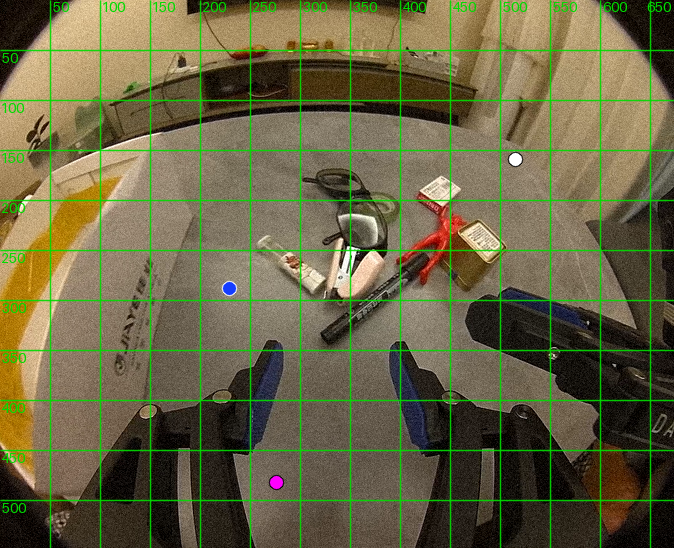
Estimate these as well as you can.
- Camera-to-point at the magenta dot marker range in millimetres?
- Somewhere near 149 mm.
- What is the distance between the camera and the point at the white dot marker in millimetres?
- The point at the white dot marker sits about 473 mm away.
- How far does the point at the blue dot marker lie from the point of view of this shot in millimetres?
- Looks like 237 mm.
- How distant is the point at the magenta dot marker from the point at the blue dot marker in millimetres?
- Close to 179 mm.
